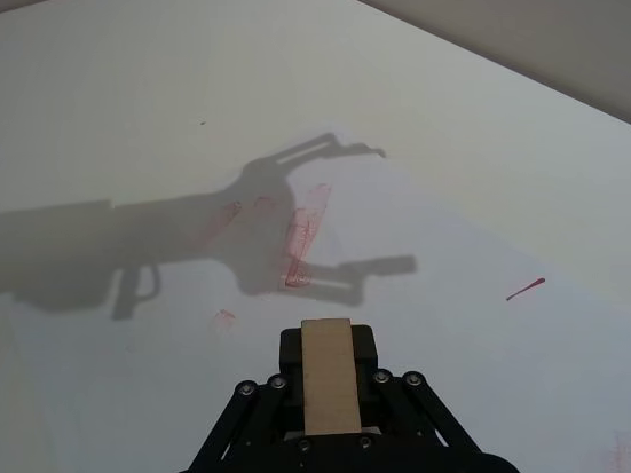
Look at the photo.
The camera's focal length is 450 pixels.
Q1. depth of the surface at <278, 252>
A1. Approximately 219 mm

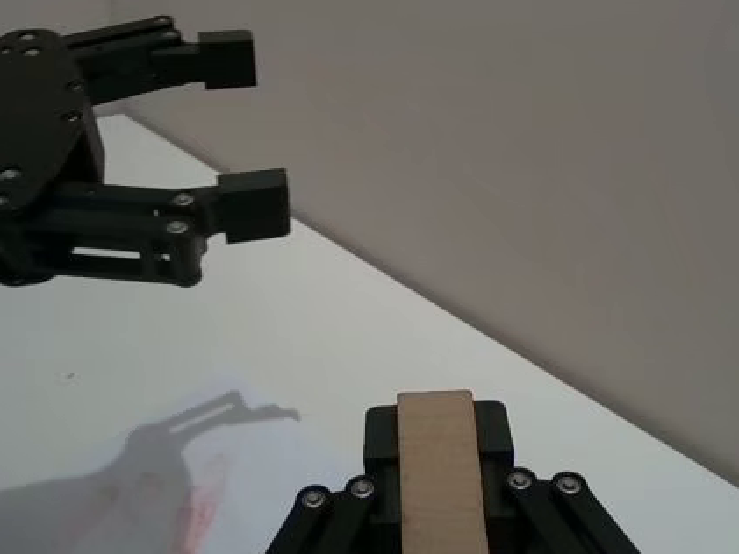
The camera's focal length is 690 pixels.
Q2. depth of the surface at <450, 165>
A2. Approximately 391 mm

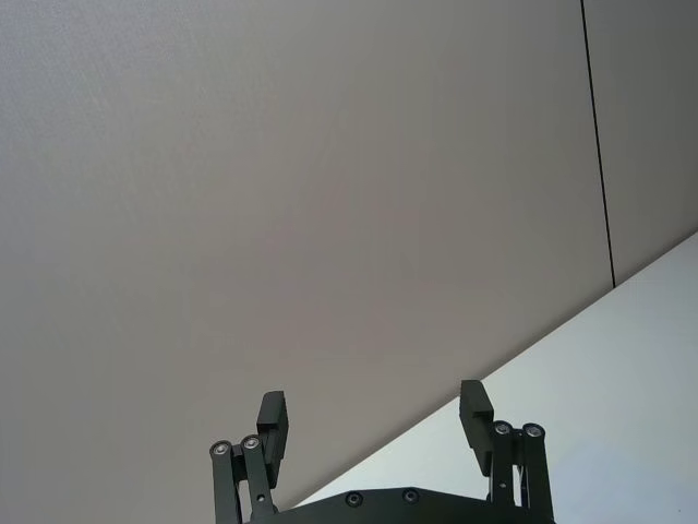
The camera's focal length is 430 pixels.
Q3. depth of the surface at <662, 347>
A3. Approximately 443 mm

